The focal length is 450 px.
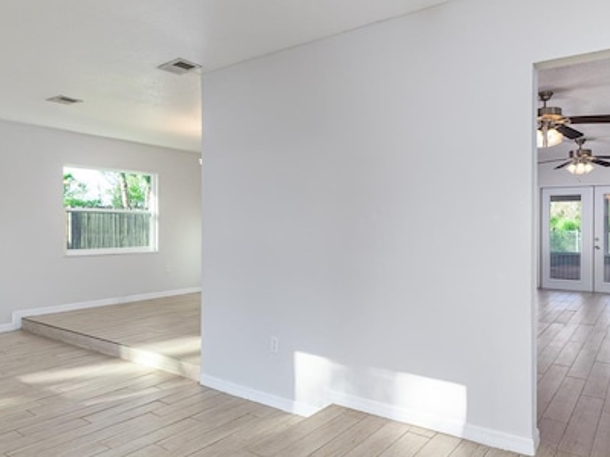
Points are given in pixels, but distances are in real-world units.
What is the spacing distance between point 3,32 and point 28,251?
12.2 ft

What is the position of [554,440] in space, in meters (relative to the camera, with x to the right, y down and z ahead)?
(1.37, 1.17, 2.23)

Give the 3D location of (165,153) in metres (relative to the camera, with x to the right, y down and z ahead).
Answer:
(-2.17, -1.18, 7.73)

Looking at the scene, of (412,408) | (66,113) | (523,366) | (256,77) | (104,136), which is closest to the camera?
(523,366)

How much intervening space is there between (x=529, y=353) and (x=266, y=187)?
213 cm

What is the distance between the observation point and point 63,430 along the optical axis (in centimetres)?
309

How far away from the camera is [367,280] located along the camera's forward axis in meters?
2.80

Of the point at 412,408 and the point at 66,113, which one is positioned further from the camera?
the point at 66,113

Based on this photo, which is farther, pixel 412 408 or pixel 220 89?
pixel 220 89

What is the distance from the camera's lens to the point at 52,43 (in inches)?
137

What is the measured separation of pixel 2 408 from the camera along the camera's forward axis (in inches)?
139

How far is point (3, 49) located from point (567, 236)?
8252 millimetres

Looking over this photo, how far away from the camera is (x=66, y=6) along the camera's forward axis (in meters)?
2.89

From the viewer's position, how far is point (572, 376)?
324 cm

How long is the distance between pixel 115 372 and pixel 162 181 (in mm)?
3943

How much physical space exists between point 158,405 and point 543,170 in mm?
7487

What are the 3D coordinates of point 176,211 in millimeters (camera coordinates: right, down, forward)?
(-2064, -258, 7889)

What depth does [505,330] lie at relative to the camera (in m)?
2.20

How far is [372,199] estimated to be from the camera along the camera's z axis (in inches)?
110

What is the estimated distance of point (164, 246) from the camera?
7.72 m

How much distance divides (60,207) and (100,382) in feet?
11.0

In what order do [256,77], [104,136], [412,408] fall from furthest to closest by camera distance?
[104,136]
[256,77]
[412,408]

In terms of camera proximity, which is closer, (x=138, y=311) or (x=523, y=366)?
(x=523, y=366)
